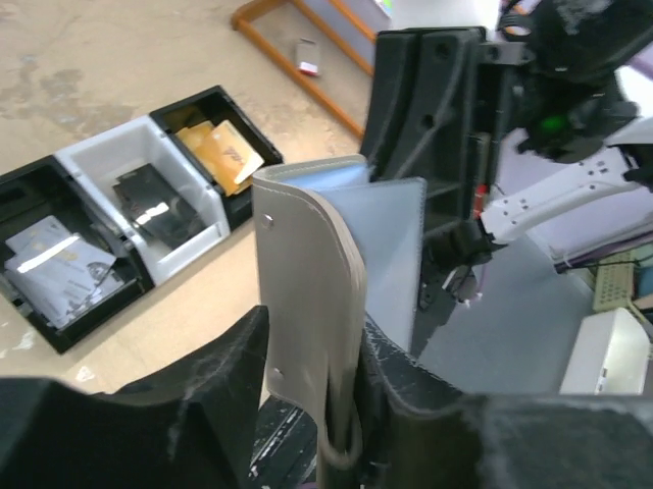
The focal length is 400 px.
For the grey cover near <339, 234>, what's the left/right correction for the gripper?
0.010 meters to the right, approximately.
